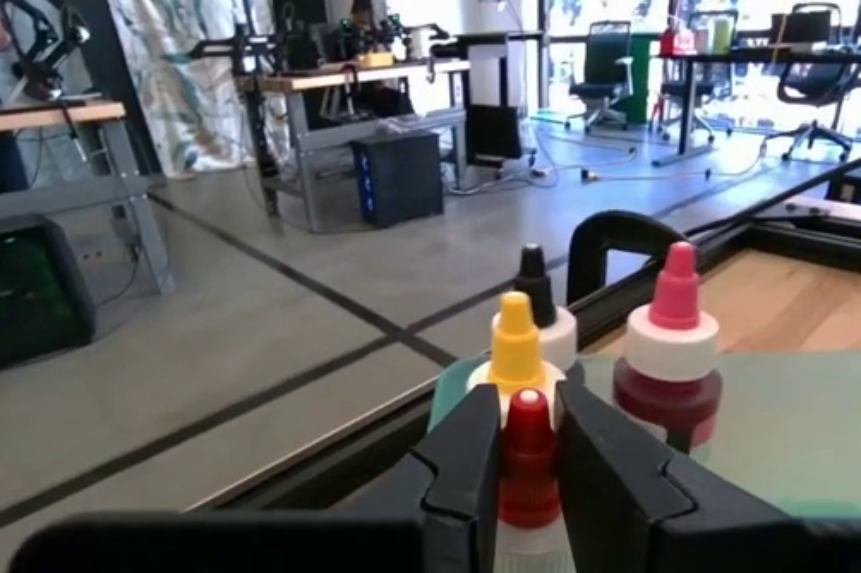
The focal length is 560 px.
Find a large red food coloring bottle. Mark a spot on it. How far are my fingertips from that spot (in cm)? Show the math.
Where the fingertips would meet: pixel (532, 411), depth: about 11.0 cm
Large red food coloring bottle: pixel (666, 369), depth: about 16.7 cm
Ahead = object depth - fingertip depth = 16.7 - 11.0 = 5.7 cm
Right of the fingertips: about 4.6 cm
Down from the fingertips: about -0.2 cm
Total distance = sqrt(ahead^2 + right^2 + down^2) = sqrt(5.7^2 + 4.6^2 + (-0.2)^2) = 7.3 cm
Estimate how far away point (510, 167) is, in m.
4.21
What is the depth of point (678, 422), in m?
0.17
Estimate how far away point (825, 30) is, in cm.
310.6
